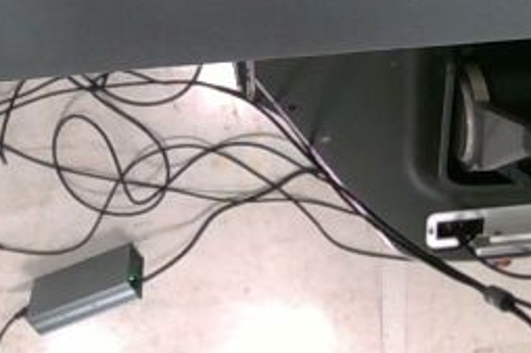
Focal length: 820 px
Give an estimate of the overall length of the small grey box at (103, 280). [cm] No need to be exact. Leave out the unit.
23

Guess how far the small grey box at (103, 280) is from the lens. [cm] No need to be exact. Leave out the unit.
149

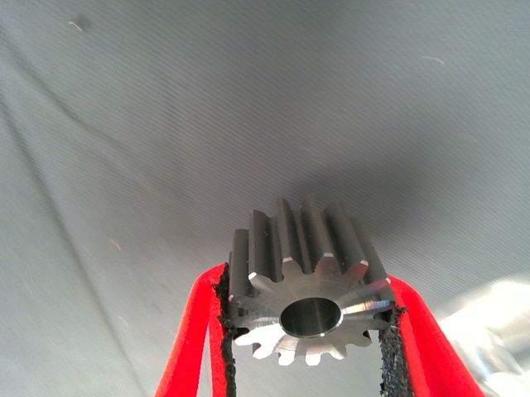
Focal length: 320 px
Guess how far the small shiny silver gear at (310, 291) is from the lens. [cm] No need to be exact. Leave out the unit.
7

